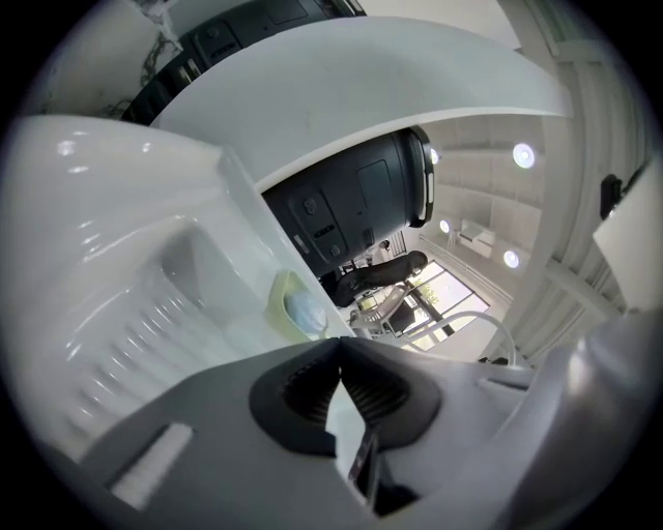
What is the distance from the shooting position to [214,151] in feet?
0.424

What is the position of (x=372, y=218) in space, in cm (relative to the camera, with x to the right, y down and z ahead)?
(16.2, -18.8, 61.7)

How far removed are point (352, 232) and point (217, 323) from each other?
573 mm

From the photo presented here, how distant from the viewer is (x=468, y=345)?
10.756ft

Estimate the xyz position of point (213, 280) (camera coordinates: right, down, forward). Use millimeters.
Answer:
(-113, 15, 127)

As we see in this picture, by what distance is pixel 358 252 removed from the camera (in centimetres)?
72.5

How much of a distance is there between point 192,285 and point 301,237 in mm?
480

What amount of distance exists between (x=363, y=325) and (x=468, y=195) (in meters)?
5.790

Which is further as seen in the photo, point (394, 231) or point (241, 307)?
point (394, 231)

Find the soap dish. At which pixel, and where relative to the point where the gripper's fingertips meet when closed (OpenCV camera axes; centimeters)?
[295,307], offset (-5.2, -0.2, 6.7)

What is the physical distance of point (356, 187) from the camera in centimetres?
51.3

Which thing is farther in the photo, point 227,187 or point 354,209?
point 354,209

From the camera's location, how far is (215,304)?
5.18 inches

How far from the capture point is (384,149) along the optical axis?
0.449m

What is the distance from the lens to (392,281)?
1.188 meters

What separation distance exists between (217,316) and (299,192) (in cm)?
45.1

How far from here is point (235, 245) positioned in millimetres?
149
